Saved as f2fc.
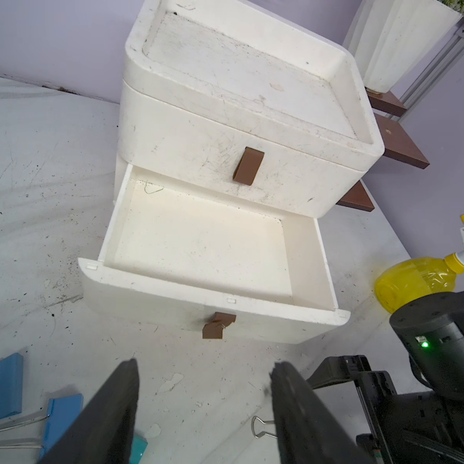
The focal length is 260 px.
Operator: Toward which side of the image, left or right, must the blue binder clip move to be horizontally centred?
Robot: right
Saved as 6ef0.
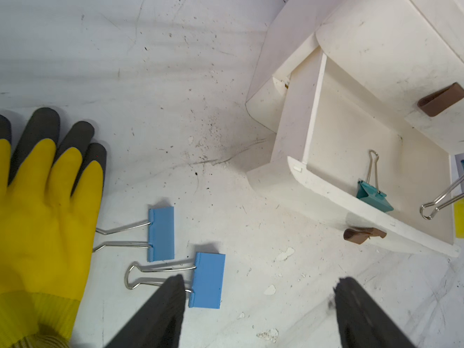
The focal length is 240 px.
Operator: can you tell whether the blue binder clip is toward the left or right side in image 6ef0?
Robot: right
